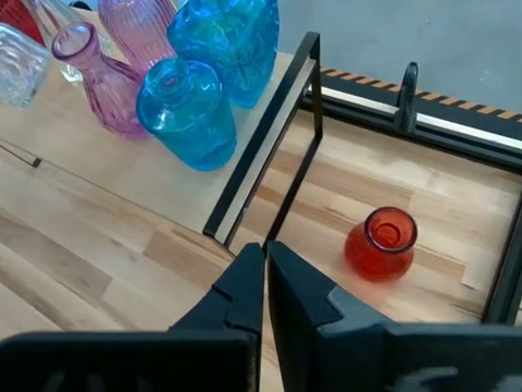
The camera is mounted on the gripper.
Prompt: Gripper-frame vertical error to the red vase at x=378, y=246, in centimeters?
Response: down 9.2 cm

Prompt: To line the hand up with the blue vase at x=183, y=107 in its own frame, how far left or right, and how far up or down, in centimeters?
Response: left 4.4 cm, then up 2.8 cm

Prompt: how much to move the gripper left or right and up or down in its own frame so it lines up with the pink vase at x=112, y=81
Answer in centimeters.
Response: left 10.9 cm, then up 4.3 cm

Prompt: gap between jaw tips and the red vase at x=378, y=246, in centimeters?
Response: 23.1 cm

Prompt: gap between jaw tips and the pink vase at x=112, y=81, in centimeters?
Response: 24.2 cm

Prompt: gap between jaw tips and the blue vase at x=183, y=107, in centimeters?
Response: 16.3 cm

